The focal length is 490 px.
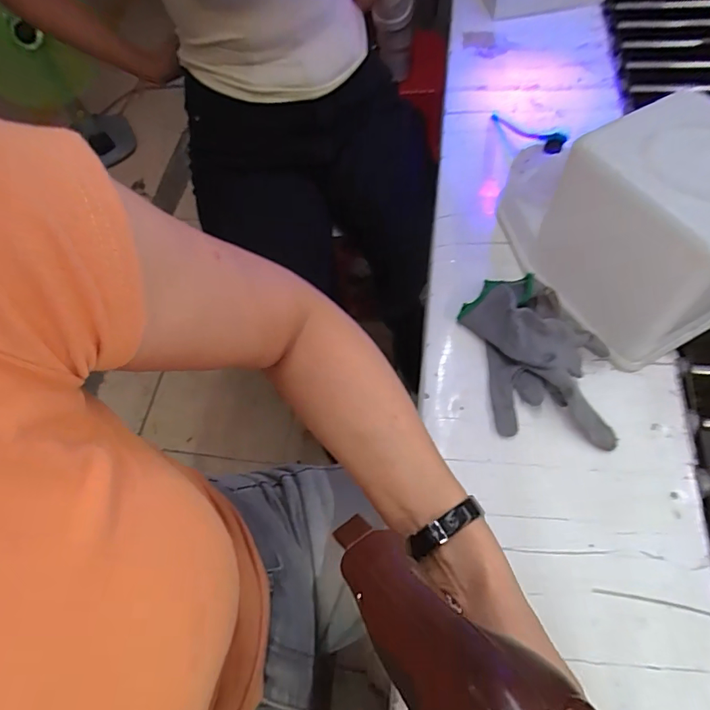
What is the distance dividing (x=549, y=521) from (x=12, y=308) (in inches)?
15.92

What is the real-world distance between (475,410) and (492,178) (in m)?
0.32

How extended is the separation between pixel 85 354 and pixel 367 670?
1.09 m

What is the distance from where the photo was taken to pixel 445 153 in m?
0.65

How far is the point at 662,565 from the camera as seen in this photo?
0.39 m

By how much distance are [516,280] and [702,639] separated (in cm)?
33.8

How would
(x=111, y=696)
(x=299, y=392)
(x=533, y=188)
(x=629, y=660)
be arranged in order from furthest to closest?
(x=533, y=188)
(x=629, y=660)
(x=299, y=392)
(x=111, y=696)

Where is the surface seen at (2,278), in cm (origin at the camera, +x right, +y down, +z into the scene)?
(-9.8, -2.1, 13.5)

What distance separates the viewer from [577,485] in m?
0.42

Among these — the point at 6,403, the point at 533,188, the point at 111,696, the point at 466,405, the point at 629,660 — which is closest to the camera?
the point at 6,403

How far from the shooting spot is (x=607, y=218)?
0.45 metres

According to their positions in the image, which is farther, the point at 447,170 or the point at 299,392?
the point at 447,170

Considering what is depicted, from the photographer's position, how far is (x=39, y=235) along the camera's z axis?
0.466 feet

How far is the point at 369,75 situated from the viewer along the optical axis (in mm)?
721

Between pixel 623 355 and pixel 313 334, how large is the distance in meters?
0.30

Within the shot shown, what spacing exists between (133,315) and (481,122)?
639 mm

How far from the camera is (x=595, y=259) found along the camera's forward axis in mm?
498

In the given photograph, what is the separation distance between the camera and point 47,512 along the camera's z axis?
16.4 cm

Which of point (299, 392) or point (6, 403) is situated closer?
point (6, 403)

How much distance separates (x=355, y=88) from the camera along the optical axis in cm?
72.2

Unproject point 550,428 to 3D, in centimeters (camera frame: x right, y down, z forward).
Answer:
(17.6, 6.6, 44.3)

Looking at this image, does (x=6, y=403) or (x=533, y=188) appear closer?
(x=6, y=403)

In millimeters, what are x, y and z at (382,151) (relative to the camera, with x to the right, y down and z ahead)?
(45, -331, 788)
